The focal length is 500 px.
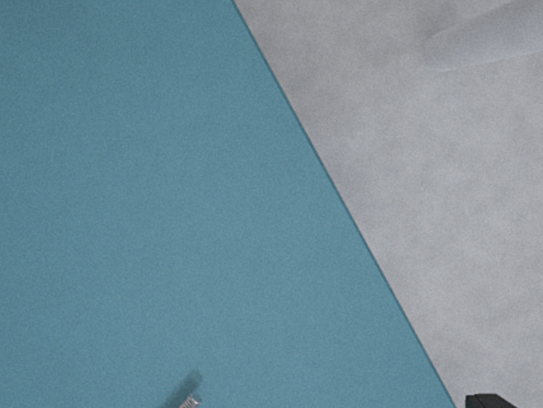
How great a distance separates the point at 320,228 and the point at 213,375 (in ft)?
0.408

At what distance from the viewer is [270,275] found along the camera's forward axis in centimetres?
32.6

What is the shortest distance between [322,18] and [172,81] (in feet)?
3.184

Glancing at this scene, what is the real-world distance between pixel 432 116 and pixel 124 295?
106.2 cm

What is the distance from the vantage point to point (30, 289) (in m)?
0.326

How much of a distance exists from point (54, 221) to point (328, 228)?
17.4cm

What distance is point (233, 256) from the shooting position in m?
0.323

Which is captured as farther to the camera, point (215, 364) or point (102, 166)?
point (215, 364)

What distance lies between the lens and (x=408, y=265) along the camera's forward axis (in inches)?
51.16

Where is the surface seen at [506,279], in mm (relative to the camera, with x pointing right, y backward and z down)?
(613, -1309, 197)

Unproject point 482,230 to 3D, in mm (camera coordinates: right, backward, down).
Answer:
(540, -1284, 67)

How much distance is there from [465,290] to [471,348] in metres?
0.166

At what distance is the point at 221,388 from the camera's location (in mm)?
340

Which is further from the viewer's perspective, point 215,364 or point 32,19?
point 215,364

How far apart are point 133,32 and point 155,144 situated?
6.7 cm

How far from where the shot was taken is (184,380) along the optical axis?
1.112 feet

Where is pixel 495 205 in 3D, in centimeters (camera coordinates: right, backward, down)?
(56.8, -127.2, 0.3)

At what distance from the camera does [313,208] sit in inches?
12.50

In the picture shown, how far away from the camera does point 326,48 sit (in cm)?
119.6

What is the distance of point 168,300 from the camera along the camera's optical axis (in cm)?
32.8
